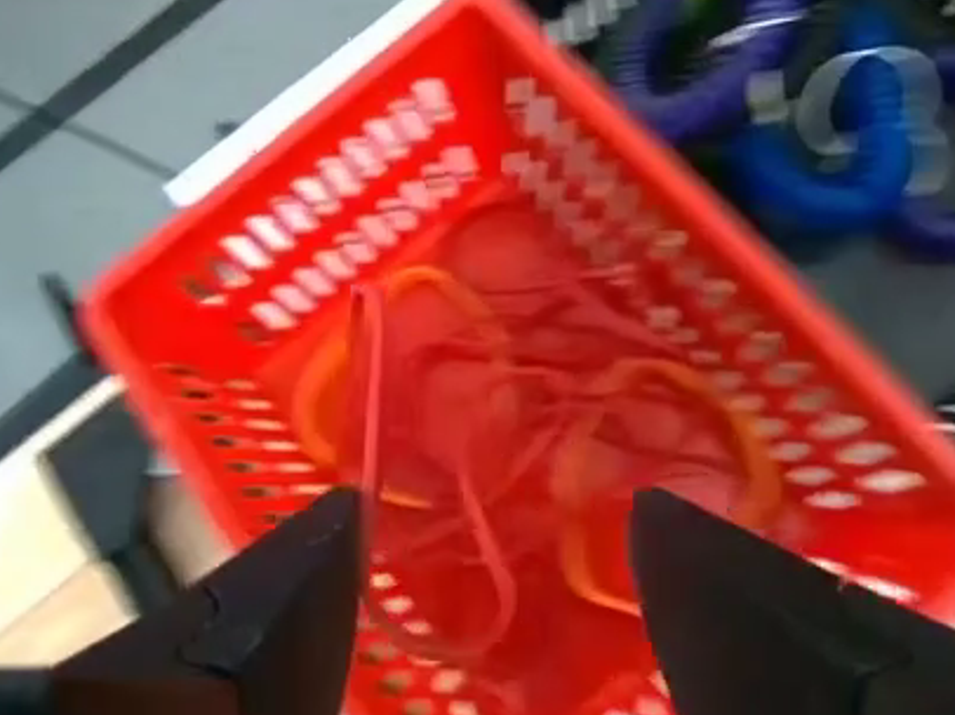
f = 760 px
Please give the three-axis offset from the jaws to the red bin near x=241, y=297.
A. 0.06 m to the right, 0.01 m up, 0.09 m forward
B. 0.06 m to the left, 0.01 m up, 0.09 m forward

B

